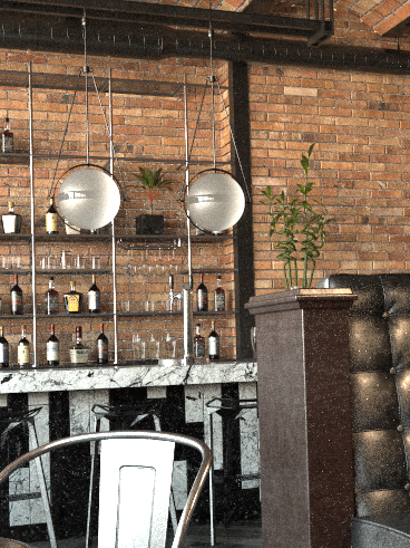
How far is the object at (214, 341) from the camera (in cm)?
763.1
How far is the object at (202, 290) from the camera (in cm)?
760.7
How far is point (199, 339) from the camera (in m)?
7.529
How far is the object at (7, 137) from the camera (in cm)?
711.2
